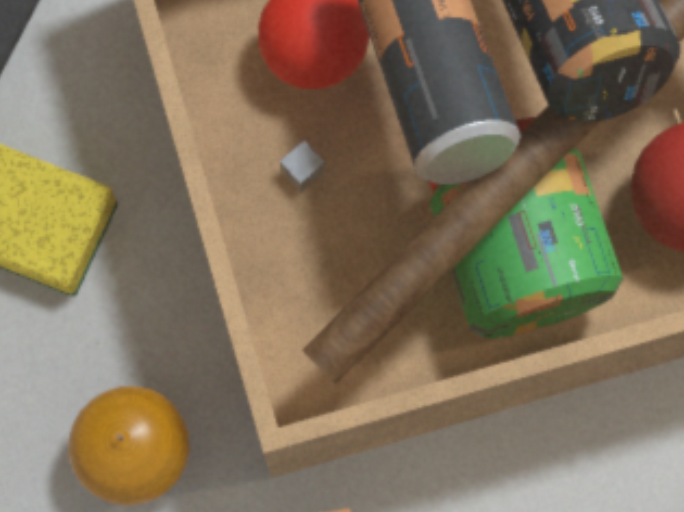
1. How far from the spot at column 678, row 369 is the block at column 302, row 165, in cm? Roughly is fine. Number only.
24
2. How far is the block at column 302, row 165 from where the picture was taken, in cm? Roughly is fine. Number only.
75
3. From the camera, how far is the spot at column 157, row 211, in cm? Roughly is fine. Number only.
76
4. Pick the farther one: the can at column 431, row 46 or the spot at column 530, row 96.
spot at column 530, row 96
5. Tell me how far into the scene the spot at column 40, row 441 sits, measured from the camera. I need it in cm. Roughly is fine. Number only.
72
6. is the spot at column 322, row 497 closer than 50 cm to the camera
Reply YES or NO.
NO
